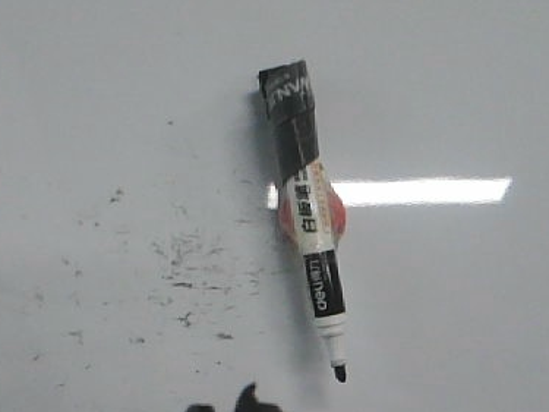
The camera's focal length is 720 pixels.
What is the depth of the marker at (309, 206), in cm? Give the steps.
Real span ≈ 13.5 cm
Opposite edges: (281, 66), (345, 377)
Apparent span = √((345 - 281)² + (377 - 66)²) = 318 px
Depth = focal length · real span / apparent span = 720 · 13.5 / 318 = 30.6 cm
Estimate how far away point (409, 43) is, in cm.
32.1
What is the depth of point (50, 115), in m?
0.321
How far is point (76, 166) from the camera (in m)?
0.324
